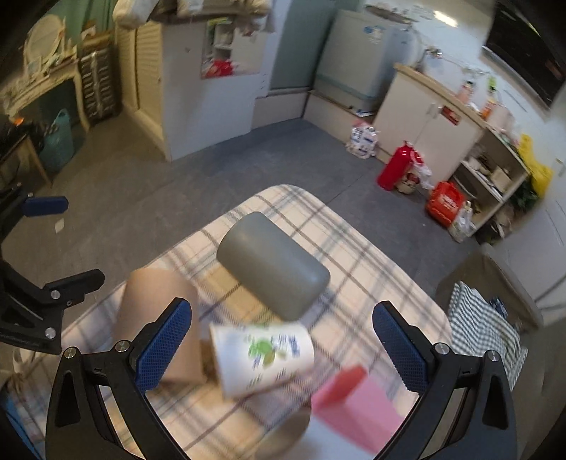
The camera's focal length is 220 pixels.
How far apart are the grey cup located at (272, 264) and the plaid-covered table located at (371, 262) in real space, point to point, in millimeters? roughly 174 millimeters
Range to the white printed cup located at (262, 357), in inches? 5.8 inches from the camera.
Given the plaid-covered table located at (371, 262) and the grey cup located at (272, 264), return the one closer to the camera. The closer one is the grey cup.
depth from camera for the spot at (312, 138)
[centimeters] Looks like 152.2 centimeters.
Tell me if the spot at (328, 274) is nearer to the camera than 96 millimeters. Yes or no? no
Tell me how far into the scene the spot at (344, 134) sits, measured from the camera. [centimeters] The camera is 155.1 centimeters from the spot at (344, 134).
